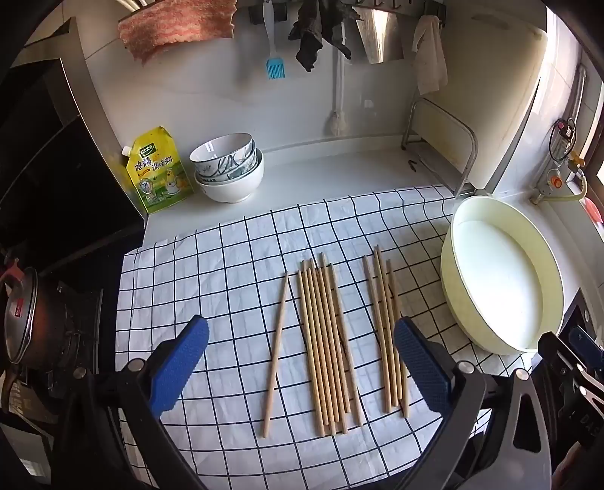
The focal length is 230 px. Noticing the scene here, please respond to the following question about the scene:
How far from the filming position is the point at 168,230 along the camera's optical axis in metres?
0.422

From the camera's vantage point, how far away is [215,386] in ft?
0.844

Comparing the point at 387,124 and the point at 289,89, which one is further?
the point at 387,124

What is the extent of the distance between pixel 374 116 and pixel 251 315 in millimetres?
501

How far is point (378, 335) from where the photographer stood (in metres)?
0.290

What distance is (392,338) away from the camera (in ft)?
0.930

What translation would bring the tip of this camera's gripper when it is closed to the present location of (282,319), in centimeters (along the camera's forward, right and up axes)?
(17.8, -2.6, -5.8)

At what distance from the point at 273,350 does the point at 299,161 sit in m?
0.414

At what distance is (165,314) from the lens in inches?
12.45

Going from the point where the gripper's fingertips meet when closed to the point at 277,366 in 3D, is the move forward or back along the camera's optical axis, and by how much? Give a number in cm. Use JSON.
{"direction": "forward", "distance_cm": 14.3}

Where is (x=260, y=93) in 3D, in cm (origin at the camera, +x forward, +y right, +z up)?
(37.0, -8.0, 31.1)

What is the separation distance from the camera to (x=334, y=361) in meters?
0.270

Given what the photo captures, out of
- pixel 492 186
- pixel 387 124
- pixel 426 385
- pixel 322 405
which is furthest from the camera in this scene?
pixel 387 124

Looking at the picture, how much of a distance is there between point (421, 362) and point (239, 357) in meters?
0.260

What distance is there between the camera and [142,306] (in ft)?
1.057

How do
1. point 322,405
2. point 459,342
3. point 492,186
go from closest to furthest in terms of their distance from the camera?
point 322,405 < point 459,342 < point 492,186

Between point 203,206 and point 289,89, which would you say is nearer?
point 289,89

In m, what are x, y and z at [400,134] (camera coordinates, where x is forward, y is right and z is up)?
(0.514, 0.263, 0.314)

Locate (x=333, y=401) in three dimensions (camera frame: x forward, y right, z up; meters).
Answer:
(0.242, 0.040, -0.184)

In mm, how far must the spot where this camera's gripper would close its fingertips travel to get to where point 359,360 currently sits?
193

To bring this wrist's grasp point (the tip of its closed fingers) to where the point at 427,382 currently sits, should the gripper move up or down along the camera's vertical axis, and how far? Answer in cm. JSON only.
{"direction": "down", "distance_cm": 1.7}

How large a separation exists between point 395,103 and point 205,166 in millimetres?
450

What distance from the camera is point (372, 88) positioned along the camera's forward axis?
397mm

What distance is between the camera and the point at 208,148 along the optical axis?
1.291ft

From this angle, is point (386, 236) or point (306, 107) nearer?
point (386, 236)

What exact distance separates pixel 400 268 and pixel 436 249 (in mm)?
87

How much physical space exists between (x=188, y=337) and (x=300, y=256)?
0.283m
